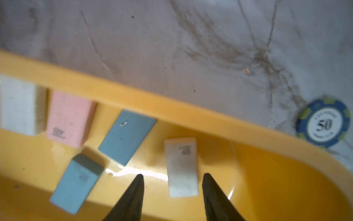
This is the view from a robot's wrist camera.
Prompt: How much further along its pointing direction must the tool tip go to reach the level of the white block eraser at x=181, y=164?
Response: Around 5 mm to go.

